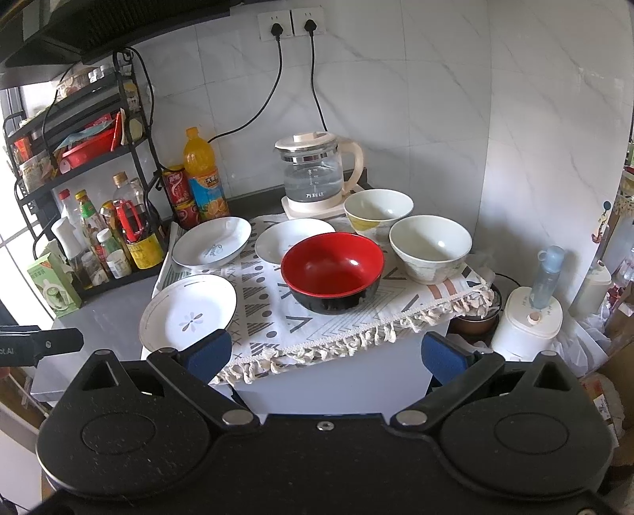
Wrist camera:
The distance from the camera to the surface at (524, 338) is 68.7cm.
Along the camera's viewing axis, the surface at (493, 156) is 98.3cm out.
Between the surface at (444, 220) and the surface at (240, 184), the more distant from the lens is the surface at (240, 184).
The surface at (527, 195) appears at a camera distance of 87.5cm.
In the real scene, the surface at (524, 338) and the surface at (504, 216) are separated by 54.7cm, point to point.
Comparing how far the surface at (504, 216) and the surface at (188, 34) are from the camera, the farther is the surface at (504, 216).
The distance separating the surface at (493, 156) and the surface at (444, 220) is roughly 69.5cm.
